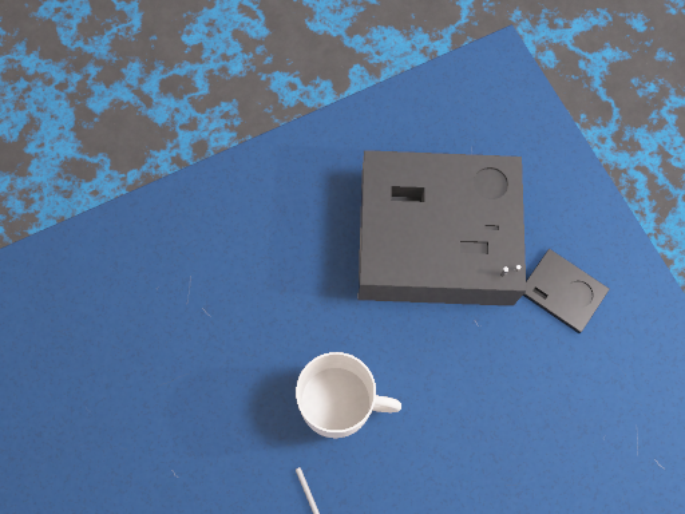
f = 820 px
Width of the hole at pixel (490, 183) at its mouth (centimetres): 4
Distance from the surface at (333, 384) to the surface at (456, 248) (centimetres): 20
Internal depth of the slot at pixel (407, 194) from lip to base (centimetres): 3
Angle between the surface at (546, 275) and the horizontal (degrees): 0
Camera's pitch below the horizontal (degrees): 72
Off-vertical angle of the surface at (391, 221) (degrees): 90
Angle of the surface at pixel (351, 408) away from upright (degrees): 90
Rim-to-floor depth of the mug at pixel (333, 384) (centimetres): 8
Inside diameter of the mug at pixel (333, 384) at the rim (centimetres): 8
